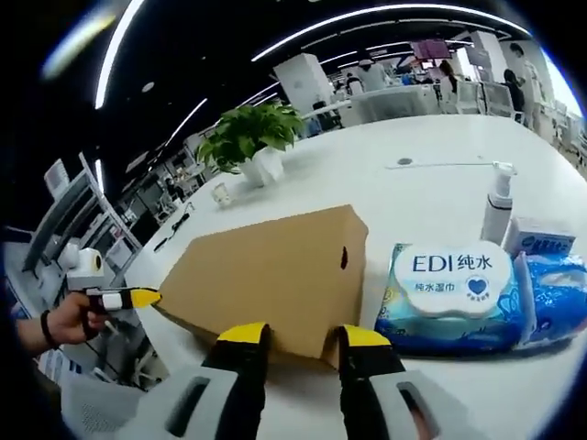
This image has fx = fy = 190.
Along the camera's viewing axis, the wipes pack @ (459, 284) is 10.7 cm out.
Of point (438, 197) and the plant @ (248, 137), the more remote from the camera is the plant @ (248, 137).
The distance from the camera to point (349, 197) is 38.4 cm.
The image puts point (301, 352) at a depth of 9.6 cm.
